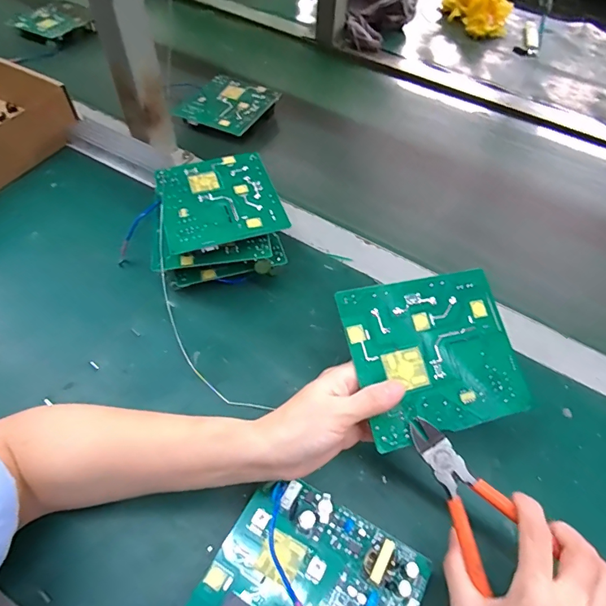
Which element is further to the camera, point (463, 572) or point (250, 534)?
point (250, 534)

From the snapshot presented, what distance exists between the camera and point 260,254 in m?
0.419

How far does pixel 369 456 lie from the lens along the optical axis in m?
0.357

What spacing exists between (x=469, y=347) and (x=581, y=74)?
0.745m

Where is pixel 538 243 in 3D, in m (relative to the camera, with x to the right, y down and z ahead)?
(0.333, -0.084, 0.590)

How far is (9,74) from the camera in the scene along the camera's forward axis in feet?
1.881

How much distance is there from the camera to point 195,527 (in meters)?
0.324

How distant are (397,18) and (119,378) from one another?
84.3 cm

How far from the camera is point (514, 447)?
36.3cm

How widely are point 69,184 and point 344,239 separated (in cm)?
35.1

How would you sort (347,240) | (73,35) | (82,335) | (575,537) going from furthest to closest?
(73,35)
(347,240)
(82,335)
(575,537)

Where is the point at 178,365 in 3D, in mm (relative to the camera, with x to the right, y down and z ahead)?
(-116, 58, 400)

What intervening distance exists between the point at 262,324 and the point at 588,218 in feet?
1.570

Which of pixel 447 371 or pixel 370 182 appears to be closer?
pixel 447 371

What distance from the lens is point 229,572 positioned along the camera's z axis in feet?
0.936

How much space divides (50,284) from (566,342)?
53.6 centimetres

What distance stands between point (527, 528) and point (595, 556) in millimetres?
39

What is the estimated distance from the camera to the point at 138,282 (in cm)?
46.4

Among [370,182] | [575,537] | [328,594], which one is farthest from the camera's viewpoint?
[370,182]

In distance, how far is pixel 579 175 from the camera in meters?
0.603

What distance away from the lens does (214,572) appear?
0.284m

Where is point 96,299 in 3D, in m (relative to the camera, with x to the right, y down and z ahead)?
(-0.211, -0.003, 0.440)
